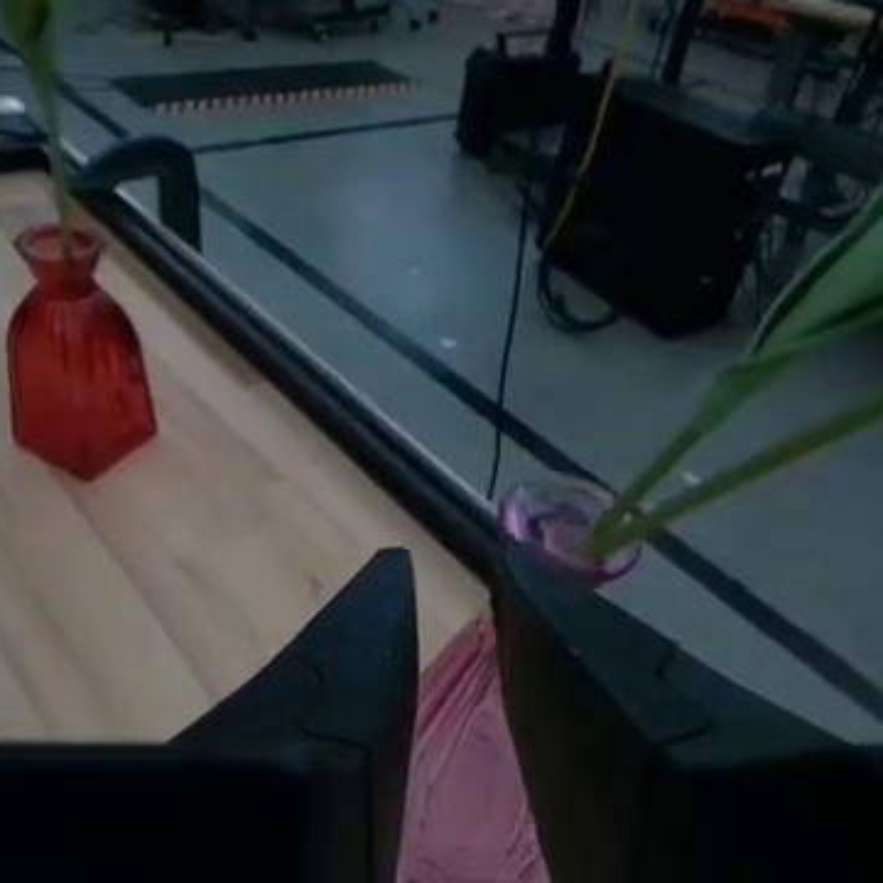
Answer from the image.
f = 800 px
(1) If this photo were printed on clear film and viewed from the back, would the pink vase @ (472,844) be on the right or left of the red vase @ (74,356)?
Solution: Left.
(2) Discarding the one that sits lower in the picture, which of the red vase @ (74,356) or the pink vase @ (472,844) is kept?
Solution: The red vase.
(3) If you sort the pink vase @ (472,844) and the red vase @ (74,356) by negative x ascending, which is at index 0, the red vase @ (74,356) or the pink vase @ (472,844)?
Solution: The pink vase.
